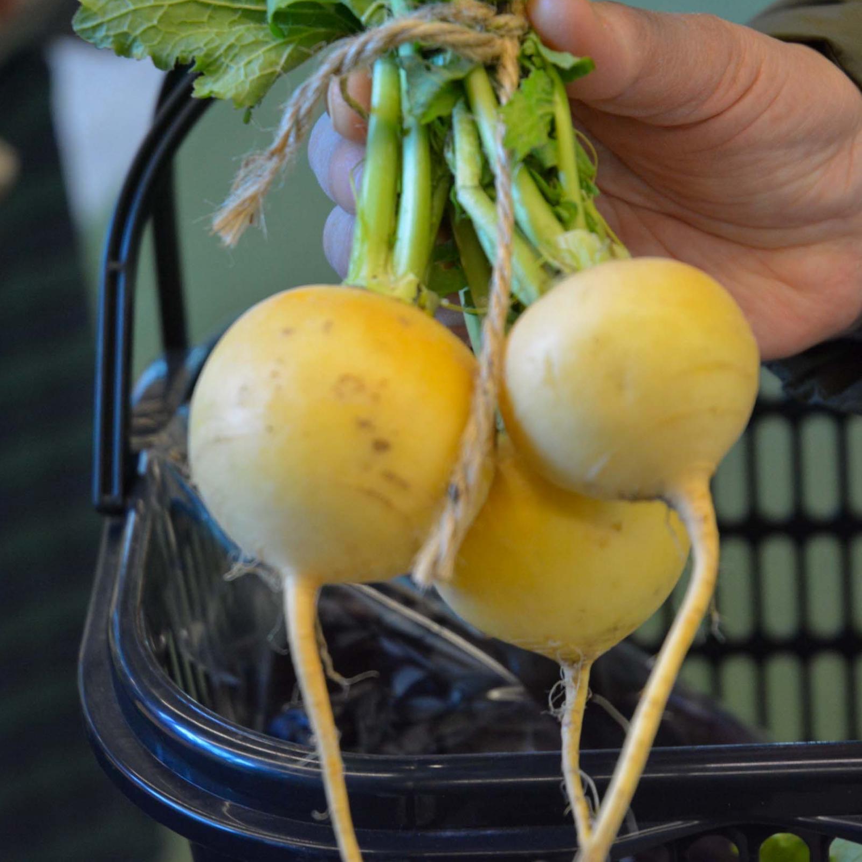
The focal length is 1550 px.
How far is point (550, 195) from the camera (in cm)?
34.2
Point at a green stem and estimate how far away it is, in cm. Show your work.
Pixel: (378, 184)
Opposite edges: (369, 287), (386, 56)
Size in pixels = √((386 - 369)² + (287 - 56)²) = 232 px
Actual size ≈ 5.2 cm
Depth = focal length × actual size / size in pixels = 1550 × 5.2 / 232 = 34.7 cm
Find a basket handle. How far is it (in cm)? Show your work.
Pixel: (123, 276)
Opposite edges: (101, 509), (175, 69)
Size in pixels = √((175 - 101)² + (509 - 69)²) = 446 px
Actual size ≈ 13.7 cm
Depth = focal length × actual size / size in pixels = 1550 × 13.7 / 446 = 47.6 cm
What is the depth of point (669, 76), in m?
0.405
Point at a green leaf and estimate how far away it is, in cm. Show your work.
Pixel: (530, 114)
Opposite edges: (518, 159), (540, 69)
Size in pixels = √((540 - 518)² + (159 - 69)²) = 93 px
Actual size ≈ 2.0 cm
Depth = focal length × actual size / size in pixels = 1550 × 2.0 / 93 = 33.3 cm
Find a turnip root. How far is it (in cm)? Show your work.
Pixel: (564, 579)
Opposite edges: (509, 440), (587, 838)
Size in pixels = √((587 - 509)² + (838 - 440)²) = 406 px
Actual size ≈ 8.7 cm
Depth = focal length × actual size / size in pixels = 1550 × 8.7 / 406 = 33.2 cm
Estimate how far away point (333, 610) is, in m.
0.560
